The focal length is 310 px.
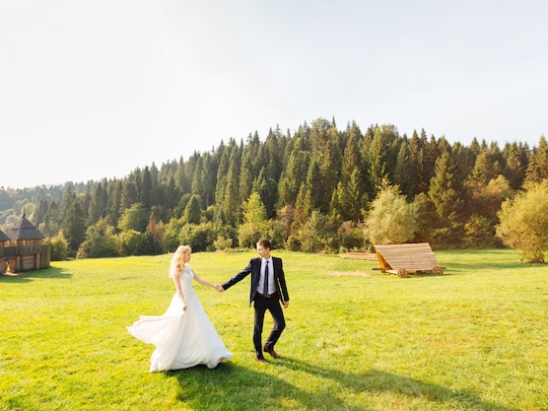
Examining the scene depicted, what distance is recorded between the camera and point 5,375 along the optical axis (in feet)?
23.6

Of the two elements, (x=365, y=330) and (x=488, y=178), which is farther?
(x=488, y=178)

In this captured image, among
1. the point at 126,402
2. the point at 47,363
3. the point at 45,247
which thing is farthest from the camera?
the point at 45,247

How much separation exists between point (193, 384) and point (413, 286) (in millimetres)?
16599

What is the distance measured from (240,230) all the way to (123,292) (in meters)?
42.7

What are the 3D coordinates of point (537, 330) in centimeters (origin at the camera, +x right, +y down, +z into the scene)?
(815, 387, 958)

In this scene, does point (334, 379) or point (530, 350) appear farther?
point (530, 350)

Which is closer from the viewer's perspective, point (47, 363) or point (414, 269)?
point (47, 363)

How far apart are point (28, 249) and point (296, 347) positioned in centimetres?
4101

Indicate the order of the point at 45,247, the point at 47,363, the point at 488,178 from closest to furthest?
the point at 47,363, the point at 45,247, the point at 488,178

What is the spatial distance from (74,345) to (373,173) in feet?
211

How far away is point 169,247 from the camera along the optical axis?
75.9 meters

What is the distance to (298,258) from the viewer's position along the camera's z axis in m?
43.1

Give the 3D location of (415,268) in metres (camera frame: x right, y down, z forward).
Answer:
(12.07, 5.38, 26.55)

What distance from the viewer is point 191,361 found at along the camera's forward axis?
7265 millimetres

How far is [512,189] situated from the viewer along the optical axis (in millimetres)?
64502

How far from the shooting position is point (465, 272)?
27.8 meters

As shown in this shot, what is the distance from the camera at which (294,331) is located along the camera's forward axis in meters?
10.3

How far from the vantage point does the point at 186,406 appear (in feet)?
19.3

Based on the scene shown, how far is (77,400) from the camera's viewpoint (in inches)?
240

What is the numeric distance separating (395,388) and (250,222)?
58.1 meters

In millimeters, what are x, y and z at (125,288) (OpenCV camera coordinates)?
(-10831, 6059, 23001)

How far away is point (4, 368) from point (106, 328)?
10.8 feet
